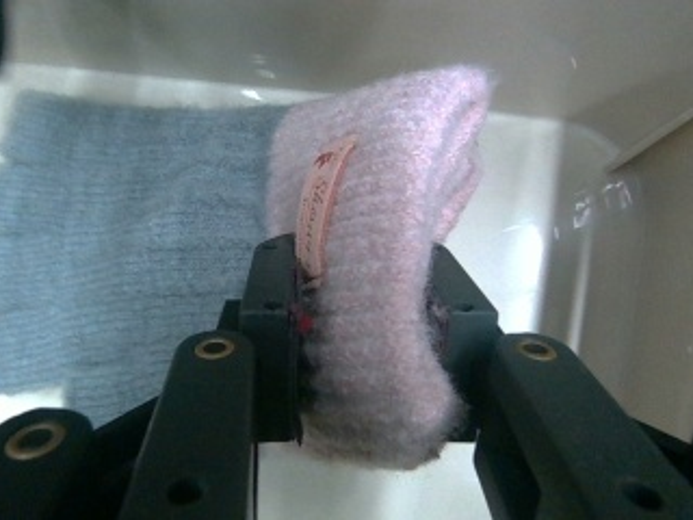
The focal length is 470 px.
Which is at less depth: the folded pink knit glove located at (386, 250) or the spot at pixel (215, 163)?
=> the folded pink knit glove located at (386, 250)
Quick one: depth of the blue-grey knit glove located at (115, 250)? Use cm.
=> 14.4 centimeters
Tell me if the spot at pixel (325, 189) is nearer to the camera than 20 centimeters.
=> yes
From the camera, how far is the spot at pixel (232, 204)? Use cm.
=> 14.4 centimeters
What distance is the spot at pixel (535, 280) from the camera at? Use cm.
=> 16.3 centimeters
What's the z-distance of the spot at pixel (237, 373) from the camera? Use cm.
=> 6.4 centimeters
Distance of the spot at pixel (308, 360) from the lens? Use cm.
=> 9.2 centimeters
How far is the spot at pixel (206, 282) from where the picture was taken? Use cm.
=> 13.6 centimeters
